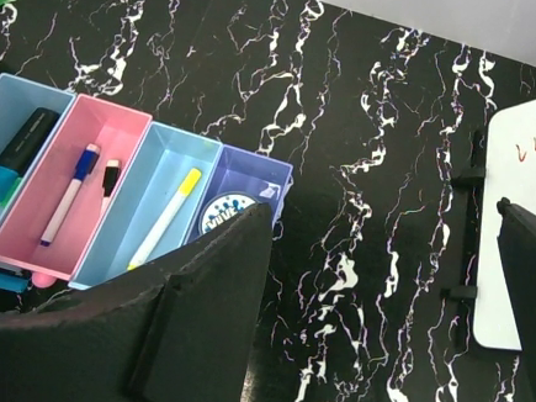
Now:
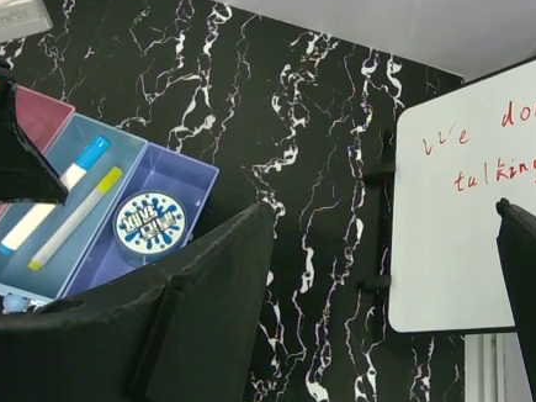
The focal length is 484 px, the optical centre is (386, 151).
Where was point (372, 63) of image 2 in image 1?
[464, 60]
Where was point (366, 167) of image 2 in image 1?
[455, 170]
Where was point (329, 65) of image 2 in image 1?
[419, 63]
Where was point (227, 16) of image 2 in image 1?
[319, 13]
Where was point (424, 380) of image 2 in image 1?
[507, 396]
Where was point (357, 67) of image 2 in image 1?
[448, 64]
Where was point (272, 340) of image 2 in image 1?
[356, 343]
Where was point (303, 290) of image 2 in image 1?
[387, 294]
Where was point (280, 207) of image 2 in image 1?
[366, 209]
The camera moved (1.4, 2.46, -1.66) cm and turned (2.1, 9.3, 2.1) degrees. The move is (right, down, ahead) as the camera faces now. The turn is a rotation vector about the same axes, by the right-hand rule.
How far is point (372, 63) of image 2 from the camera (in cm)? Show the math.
Same point in image 1: (464, 60)
Lens distortion: small
Corrected for the turn = (464, 60) rotated by (-2.1, -9.3, -2.1) degrees = (382, 78)
Shift in y = 78 - 63 = 15 px
Pixels from centre = 78 - 151 = -73 px
Depth = (focal length × move down - pixels from centre × move ahead) / shift = (484 × 2.46 - (-73) × (-1.66)) / 15 = (1190.64 - 121.18) / 15 = 1069.46 / 15 = 71.3 cm
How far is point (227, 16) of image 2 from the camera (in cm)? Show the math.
Same point in image 1: (319, 13)
Lens distortion: small
Corrected for the turn = (319, 13) rotated by (-2.1, -9.3, -2.1) degrees = (233, 31)
Shift in y = 31 - 16 = 15 px
Pixels from centre = 31 - 151 = -120 px
Depth = (focal length × move down - pixels from centre × move ahead) / shift = (484 × 2.46 - (-120) × (-1.66)) / 15 = (1190.64 - 199.2) / 15 = 991.44 / 15 = 66.1 cm
